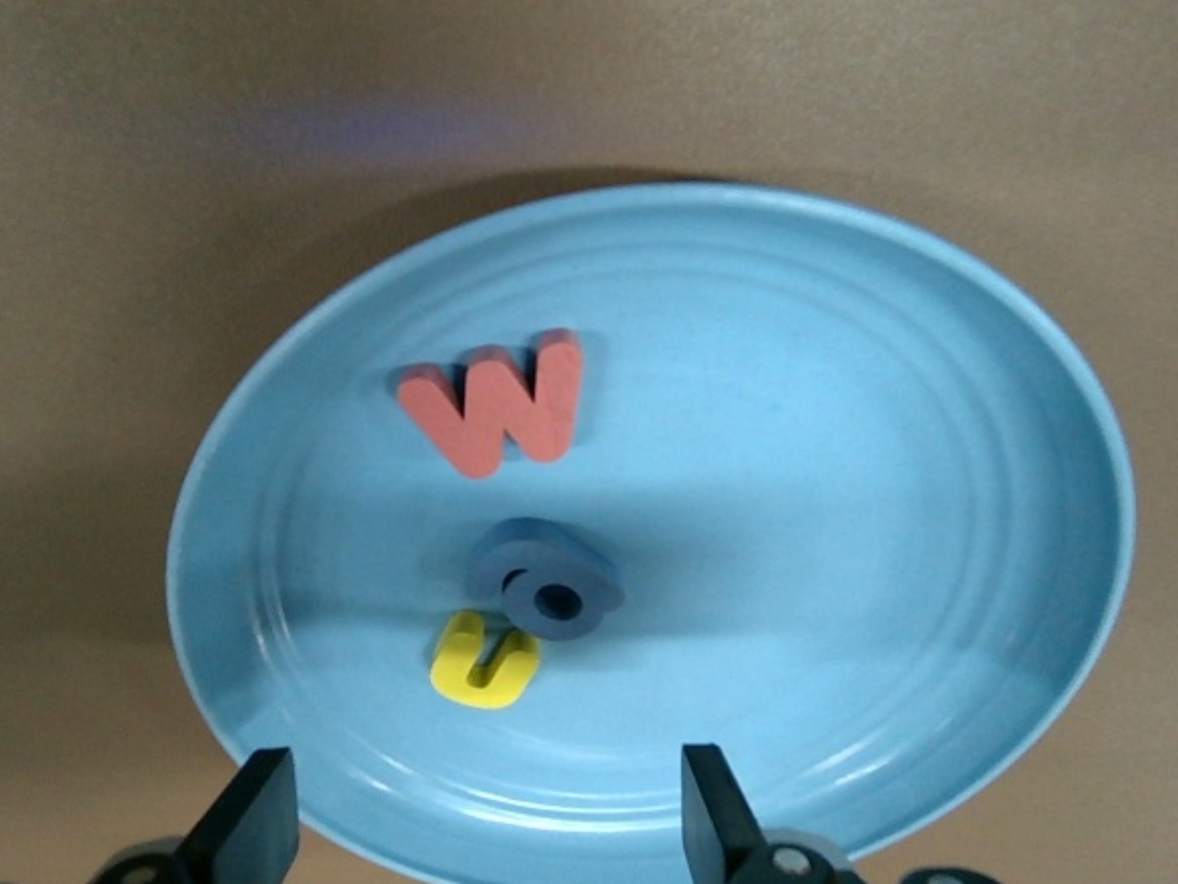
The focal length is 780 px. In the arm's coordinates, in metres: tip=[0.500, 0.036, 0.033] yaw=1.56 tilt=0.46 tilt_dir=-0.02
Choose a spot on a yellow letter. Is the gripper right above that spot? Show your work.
Yellow letter: at (477, 690)
Going straight down, the gripper lands at: (495, 670)
Offset right in the picture: about -0.004 m
Offset up in the picture: about -0.005 m
Picture right, in the arm's axes = (cos(yaw), sin(yaw)) = (cos(1.56), sin(1.56)) = (0.011, 1.000)
Picture up, in the arm's axes = (-sin(yaw), cos(yaw)) = (-1.000, 0.011)
Move = offset right * picture right + offset up * picture up = -0.004 * (0.011, 1.000) + (-0.005) * (-1.000, 0.011) = (0.005, -0.004) m
Goal = tip + move = (0.500, 0.036) + (0.005, -0.004) = (0.505, 0.032) m
Length of the move = sqrt(0.005^2 + (-0.004)^2) = 0.006 m
Lined up (within 0.02 m)? 0.006 < 0.02, so yes
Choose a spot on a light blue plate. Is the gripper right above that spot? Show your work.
Light blue plate: at (900, 403)
Going straight down, the gripper lands at: (495, 670)
Offset right in the picture: about 0.084 m
Offset up in the picture: about 0.068 m
Picture right, in the arm's axes = (cos(yaw), sin(yaw)) = (cos(1.56), sin(1.56)) = (0.011, 1.000)
Picture up, in the arm's axes = (-sin(yaw), cos(yaw)) = (-1.000, 0.011)
Move = offset right * picture right + offset up * picture up = 0.084 * (0.011, 1.000) + 0.068 * (-1.000, 0.011) = (-0.067, 0.085) m
Goal = tip + move = (0.500, 0.036) + (-0.067, 0.085) = (0.433, 0.121) m
Length of the move = sqrt((-0.067)^2 + 0.085^2) = 0.108 m
Lined up (within 0.02 m)? 0.108 >= 0.02, so no
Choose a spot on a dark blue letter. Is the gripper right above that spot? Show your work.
Dark blue letter: at (539, 582)
Going straight down, the gripper lands at: (495, 670)
Offset right in the picture: about 0.012 m
Offset up in the picture: about 0.028 m
Picture right, in the arm's axes = (cos(yaw), sin(yaw)) = (cos(1.56), sin(1.56)) = (0.011, 1.000)
Picture up, in the arm's axes = (-sin(yaw), cos(yaw)) = (-1.000, 0.011)
Move = offset right * picture right + offset up * picture up = 0.012 * (0.011, 1.000) + 0.028 * (-1.000, 0.011) = (-0.028, 0.012) m
Goal = tip + move = (0.500, 0.036) + (-0.028, 0.012) = (0.472, 0.048) m
Length of the move = sqrt((-0.028)^2 + 0.012^2) = 0.030 m
Lined up (within 0.02 m)? 0.030 >= 0.02, so no
